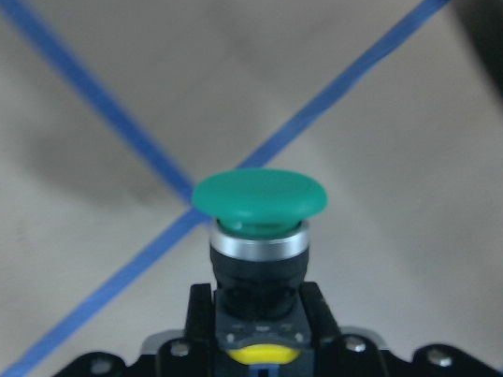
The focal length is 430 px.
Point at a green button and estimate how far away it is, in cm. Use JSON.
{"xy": [257, 203], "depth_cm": 12.9}
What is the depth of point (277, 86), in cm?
21.6
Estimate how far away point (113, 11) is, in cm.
19.3
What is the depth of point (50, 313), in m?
0.22
